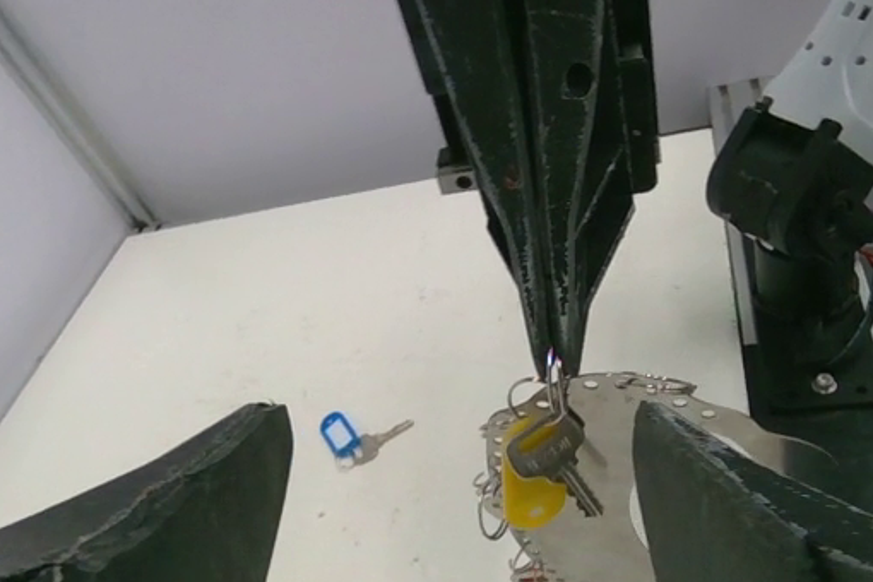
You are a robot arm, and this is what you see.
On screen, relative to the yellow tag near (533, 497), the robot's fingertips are higher.
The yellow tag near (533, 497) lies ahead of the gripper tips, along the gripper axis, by 0.029 m.
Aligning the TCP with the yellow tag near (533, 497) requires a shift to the right.
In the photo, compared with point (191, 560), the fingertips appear higher.
